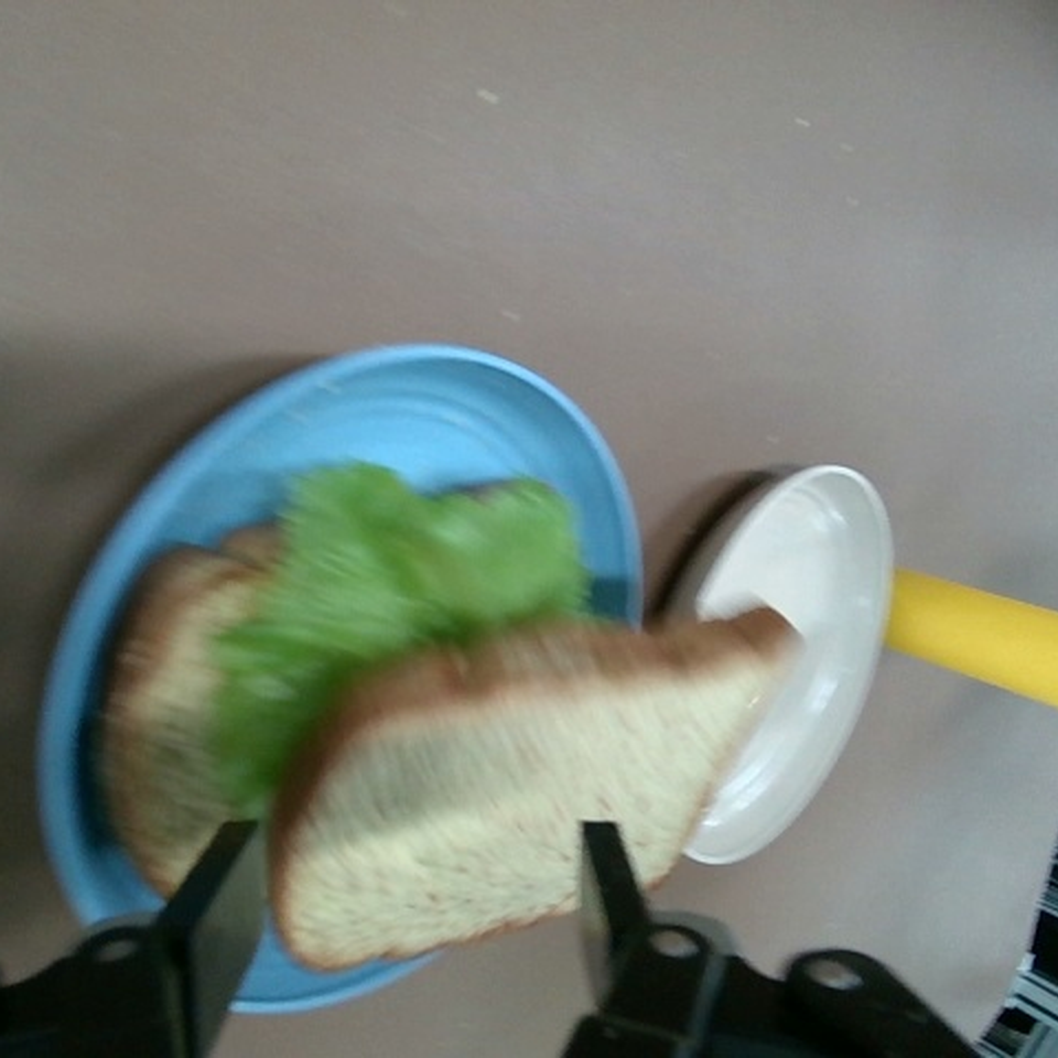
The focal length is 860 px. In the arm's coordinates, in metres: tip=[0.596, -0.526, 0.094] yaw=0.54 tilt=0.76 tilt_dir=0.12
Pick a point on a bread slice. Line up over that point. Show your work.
Bread slice: pixel (430, 810)
Where the gripper would land: (319, 775)
Offset right in the image ≈ 0.024 m
Offset up in the image ≈ -0.017 m
Image right, in the arm's axes = (cos(yaw), sin(yaw)) = (cos(0.54), sin(0.54)) = (0.858, 0.514)
Image up, in the arm's axes = (-sin(yaw), cos(yaw)) = (-0.514, 0.858)
Move = offset right × image right + offset up × image up = 0.024 × (0.858, 0.514) + (-0.017) × (-0.514, 0.858) = (0.029, -0.002) m
New position = tip + move = (0.596, -0.526) + (0.029, -0.002) = (0.625, -0.528) m
Length of the move = √(0.029² + (-0.002)²) = 0.029 m
Lined up before the move (within 0.02 m)? 0.029 ≥ 0.02, so no
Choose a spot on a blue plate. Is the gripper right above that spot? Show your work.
Blue plate: pixel (450, 417)
Where the gripper would land: (319, 775)
Offset right in the image ≈ 0.084 m
Offset up in the image ≈ 0.058 m
Image right, in the arm's axes = (cos(yaw), sin(yaw)) = (cos(0.54), sin(0.54)) = (0.858, 0.514)
Image up, in the arm's axes = (-sin(yaw), cos(yaw)) = (-0.514, 0.858)
Move = offset right × image right + offset up × image up = 0.084 × (0.858, 0.514) + 0.058 × (-0.514, 0.858) = (0.042, 0.093) m
New position = tip + move = (0.596, -0.526) + (0.042, 0.093) = (0.638, -0.433) m
Length of the move = √(0.042² + 0.093²) = 0.102 m
Lined up (within 0.02 m)? 0.102 ≥ 0.02, so no
